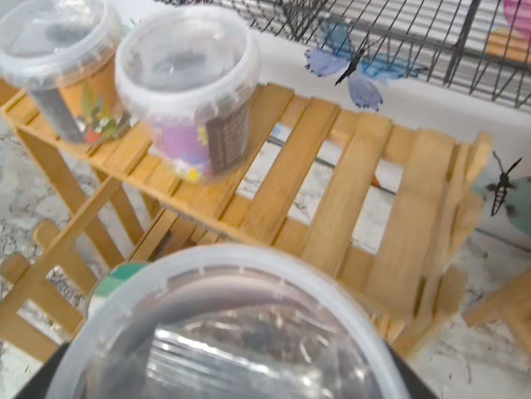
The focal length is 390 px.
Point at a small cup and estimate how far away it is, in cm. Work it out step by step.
Pixel: (188, 58)
Edge pixels: (118, 93), (252, 93)
Apparent size = 252 - 118 = 134 px
Actual size ~ 6.0 cm
Depth = focal length * actual size / apparent size = 390 * 6.0 / 134 = 17.5 cm
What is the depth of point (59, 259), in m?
0.37
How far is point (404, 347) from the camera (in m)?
0.17
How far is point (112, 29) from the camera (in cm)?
20.8
